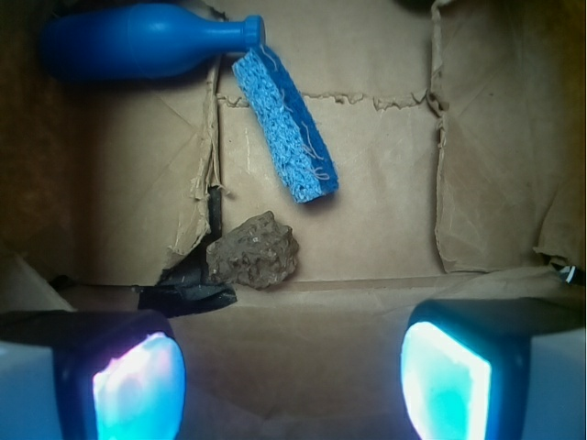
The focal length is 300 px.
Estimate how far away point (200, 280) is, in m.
0.146
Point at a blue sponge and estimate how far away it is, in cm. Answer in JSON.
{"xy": [287, 127], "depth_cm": 12.4}
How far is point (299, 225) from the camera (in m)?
0.148
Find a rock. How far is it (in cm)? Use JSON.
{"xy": [254, 250], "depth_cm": 12.7}
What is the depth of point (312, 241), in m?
0.148
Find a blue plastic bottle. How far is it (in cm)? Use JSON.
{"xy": [138, 40], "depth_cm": 13.0}
